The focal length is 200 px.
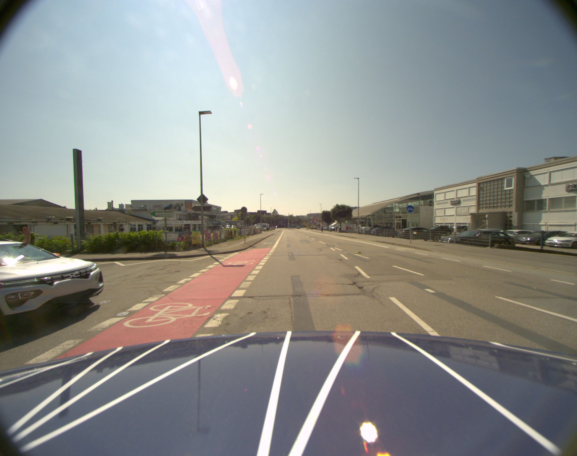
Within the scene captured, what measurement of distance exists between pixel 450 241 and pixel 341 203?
1267 inches

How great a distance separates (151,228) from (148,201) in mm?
22172

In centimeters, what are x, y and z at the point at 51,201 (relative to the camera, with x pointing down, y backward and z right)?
(-768, -5440, -6396)

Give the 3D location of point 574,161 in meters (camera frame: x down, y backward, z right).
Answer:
(-7.21, -21.12, 29.72)

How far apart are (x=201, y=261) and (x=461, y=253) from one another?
14.4 m

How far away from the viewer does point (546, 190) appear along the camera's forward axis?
2349 cm

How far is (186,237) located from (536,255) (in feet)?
65.1

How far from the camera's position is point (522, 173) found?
83.9 feet

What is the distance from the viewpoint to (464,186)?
34.3 m

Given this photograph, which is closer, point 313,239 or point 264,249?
point 264,249

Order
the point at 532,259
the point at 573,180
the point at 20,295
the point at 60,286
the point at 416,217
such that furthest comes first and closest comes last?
the point at 416,217
the point at 573,180
the point at 532,259
the point at 60,286
the point at 20,295

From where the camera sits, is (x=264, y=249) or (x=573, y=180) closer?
(x=264, y=249)

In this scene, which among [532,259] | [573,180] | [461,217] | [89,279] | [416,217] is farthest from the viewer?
[416,217]

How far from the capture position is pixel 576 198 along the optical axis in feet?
68.8

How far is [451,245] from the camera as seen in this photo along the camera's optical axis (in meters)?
14.5

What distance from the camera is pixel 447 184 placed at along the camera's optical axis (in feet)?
124

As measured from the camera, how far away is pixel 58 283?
11.4 feet

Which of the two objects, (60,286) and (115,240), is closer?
(60,286)

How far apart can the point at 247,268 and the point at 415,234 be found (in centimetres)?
1757

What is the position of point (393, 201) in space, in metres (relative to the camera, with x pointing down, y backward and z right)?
(-6.78, -48.21, 24.62)

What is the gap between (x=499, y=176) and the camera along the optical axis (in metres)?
27.6

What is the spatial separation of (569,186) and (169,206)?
81.8 meters

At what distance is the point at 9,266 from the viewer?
411 centimetres
